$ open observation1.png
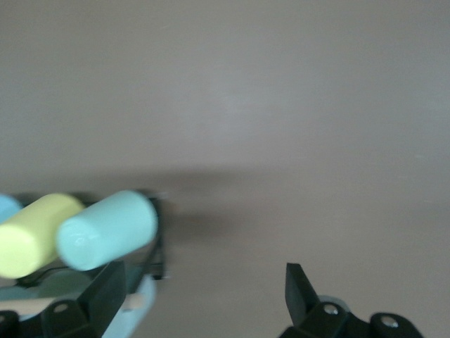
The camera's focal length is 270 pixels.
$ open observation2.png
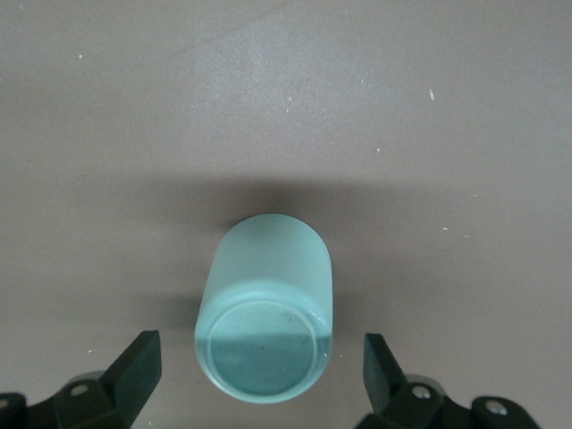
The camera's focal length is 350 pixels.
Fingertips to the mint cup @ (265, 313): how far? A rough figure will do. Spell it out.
four centimetres
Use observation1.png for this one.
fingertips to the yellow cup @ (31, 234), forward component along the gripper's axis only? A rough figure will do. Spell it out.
eleven centimetres
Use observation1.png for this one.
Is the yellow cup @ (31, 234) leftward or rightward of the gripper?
left
